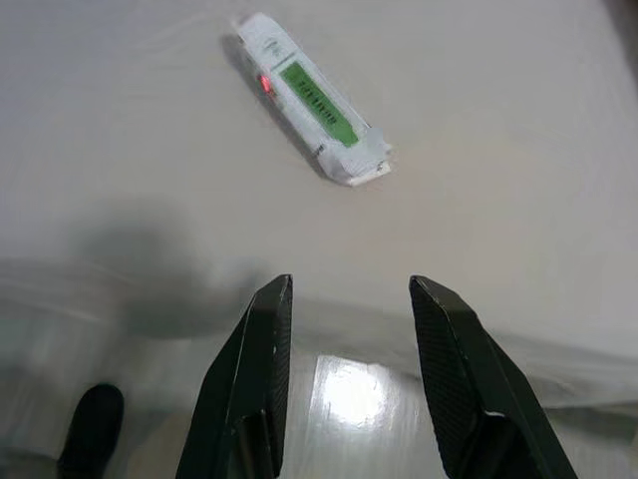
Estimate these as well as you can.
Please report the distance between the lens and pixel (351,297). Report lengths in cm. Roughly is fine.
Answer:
about 29 centimeters
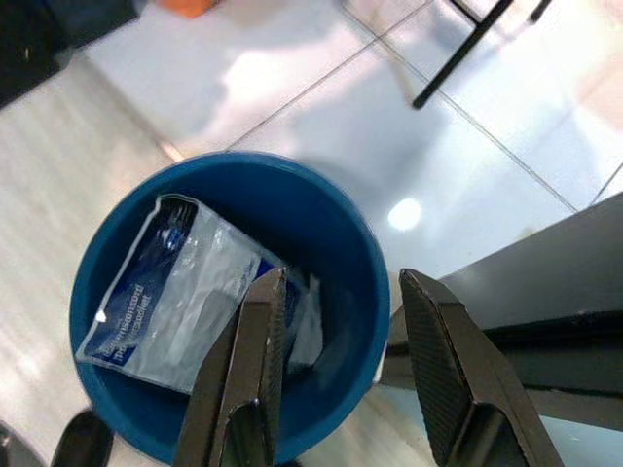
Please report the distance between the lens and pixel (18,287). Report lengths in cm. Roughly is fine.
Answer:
about 63 centimeters
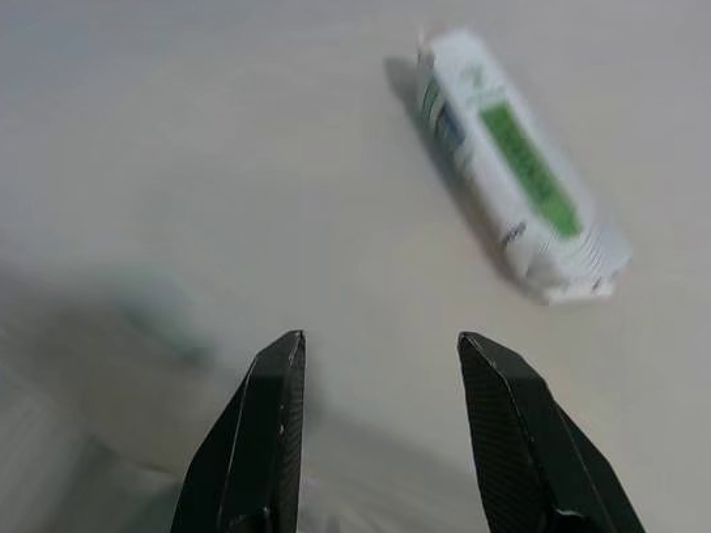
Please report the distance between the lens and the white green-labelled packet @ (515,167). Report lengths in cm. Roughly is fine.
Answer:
about 24 centimeters
